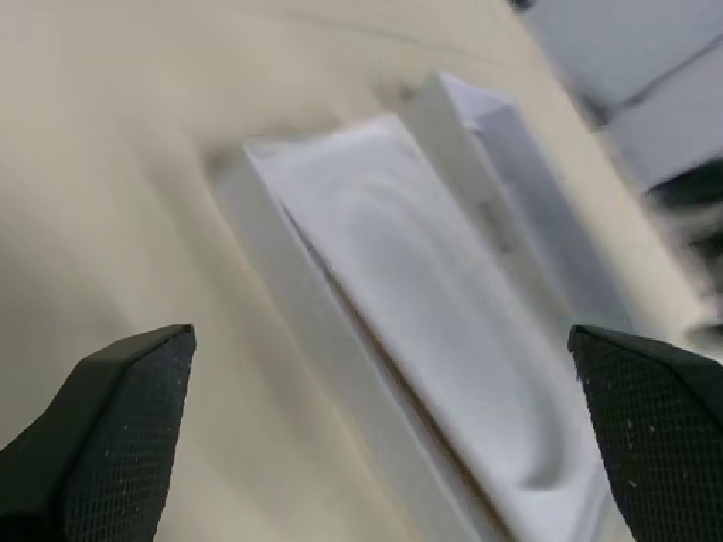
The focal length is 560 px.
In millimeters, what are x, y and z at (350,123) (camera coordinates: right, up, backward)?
(-6, 69, -264)

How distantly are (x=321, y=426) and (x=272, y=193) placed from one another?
7.2cm

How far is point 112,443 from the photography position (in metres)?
0.064

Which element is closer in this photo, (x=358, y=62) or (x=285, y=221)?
(x=285, y=221)

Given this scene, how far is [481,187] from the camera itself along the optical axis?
0.312 meters

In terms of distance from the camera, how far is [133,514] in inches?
2.74

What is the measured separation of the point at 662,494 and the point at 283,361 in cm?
10.9

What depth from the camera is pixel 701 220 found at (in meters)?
0.258

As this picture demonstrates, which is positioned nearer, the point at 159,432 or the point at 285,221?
the point at 159,432

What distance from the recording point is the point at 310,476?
150 millimetres

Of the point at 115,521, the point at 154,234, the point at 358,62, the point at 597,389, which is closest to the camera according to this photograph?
the point at 115,521

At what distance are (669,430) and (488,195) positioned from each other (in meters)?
0.251

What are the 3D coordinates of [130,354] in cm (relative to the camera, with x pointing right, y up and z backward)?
(-3.2, -1.2, -7.5)

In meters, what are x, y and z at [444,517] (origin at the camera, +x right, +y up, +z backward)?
(0.026, -0.077, -0.171)

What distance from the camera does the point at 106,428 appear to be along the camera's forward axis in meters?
0.063

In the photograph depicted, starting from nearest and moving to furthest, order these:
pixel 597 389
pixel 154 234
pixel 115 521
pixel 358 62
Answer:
pixel 115 521
pixel 597 389
pixel 154 234
pixel 358 62

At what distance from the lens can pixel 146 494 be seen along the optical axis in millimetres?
74

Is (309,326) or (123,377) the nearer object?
(123,377)

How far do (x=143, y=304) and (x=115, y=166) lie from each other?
4.4 centimetres

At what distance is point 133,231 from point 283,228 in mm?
44

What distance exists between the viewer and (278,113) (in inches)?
8.85

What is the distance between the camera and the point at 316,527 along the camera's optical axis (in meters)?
0.143

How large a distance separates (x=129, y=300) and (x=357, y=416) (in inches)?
2.96
